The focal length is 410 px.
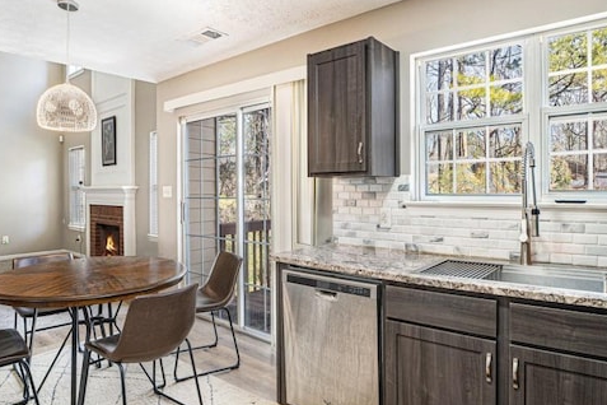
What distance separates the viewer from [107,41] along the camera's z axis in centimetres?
354

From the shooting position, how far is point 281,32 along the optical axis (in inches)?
130

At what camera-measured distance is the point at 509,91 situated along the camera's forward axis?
7.98ft

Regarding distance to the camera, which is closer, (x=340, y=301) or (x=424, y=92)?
(x=340, y=301)

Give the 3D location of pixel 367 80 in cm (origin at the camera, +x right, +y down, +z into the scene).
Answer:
(38, -73, 247)

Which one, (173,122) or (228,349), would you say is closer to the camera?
(228,349)

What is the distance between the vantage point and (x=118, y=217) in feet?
18.6

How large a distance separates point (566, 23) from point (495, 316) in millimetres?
1603

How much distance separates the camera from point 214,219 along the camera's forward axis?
166 inches

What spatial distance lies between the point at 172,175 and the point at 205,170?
521mm

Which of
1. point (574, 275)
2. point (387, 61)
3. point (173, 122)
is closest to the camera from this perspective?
point (574, 275)

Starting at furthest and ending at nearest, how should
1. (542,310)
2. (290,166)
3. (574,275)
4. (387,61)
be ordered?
(290,166)
(387,61)
(574,275)
(542,310)

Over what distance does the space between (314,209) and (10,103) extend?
23.0 ft

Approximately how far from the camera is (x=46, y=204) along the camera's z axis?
7.91 metres

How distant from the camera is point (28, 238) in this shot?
7.74m

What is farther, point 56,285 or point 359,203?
point 359,203

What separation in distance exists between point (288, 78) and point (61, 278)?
213 cm

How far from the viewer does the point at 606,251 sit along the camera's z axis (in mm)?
2030

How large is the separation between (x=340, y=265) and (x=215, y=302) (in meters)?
1.21

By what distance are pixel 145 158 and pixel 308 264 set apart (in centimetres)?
378

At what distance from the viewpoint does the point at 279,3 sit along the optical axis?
2811 millimetres

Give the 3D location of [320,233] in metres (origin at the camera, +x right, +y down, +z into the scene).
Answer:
(0.13, 0.24, 3.23)

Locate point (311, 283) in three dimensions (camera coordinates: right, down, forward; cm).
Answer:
(4, 45, 232)
